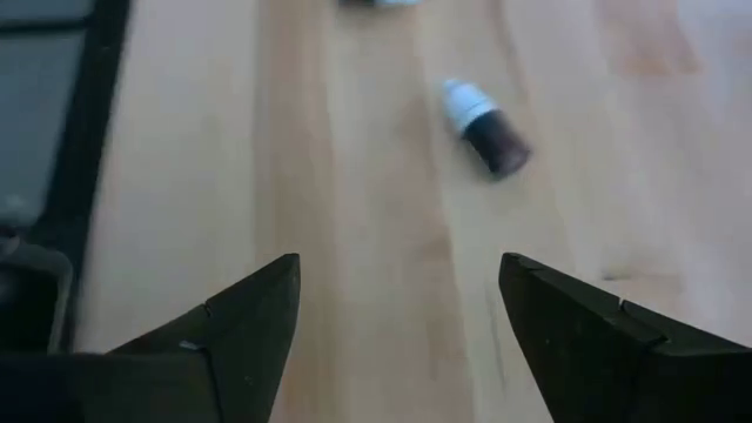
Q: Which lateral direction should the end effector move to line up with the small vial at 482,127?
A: right
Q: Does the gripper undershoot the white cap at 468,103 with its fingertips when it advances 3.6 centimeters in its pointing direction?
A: yes
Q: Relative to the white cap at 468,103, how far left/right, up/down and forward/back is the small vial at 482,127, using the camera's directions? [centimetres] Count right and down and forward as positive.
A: [0.4, 1.0, -0.5]
